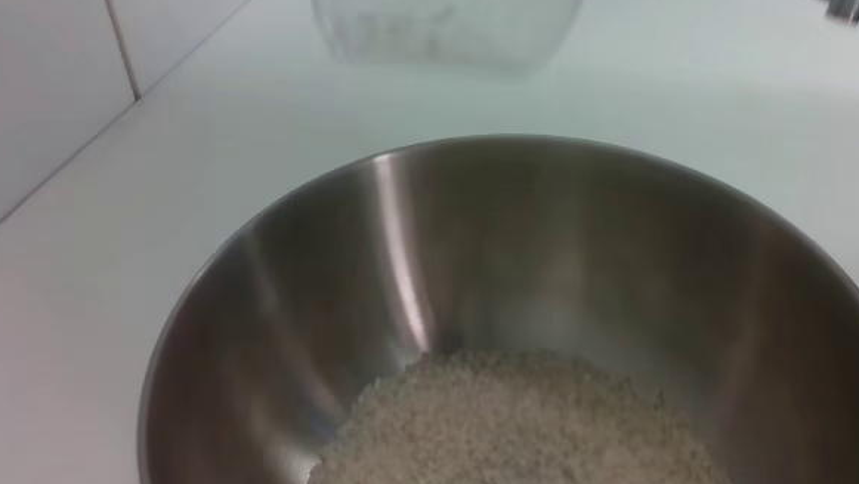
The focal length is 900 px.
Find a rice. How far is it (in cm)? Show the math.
Pixel: (525, 431)
Endpoints: (346, 422), (688, 422)
Apparent size = 688 - 346 = 342 px
Physical size ~ 12.7 cm
Depth = focal length * physical size / apparent size = 900 * 12.7 / 342 = 33.4 cm
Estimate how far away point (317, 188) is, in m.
0.34
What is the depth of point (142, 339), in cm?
40.8
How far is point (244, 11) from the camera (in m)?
0.66
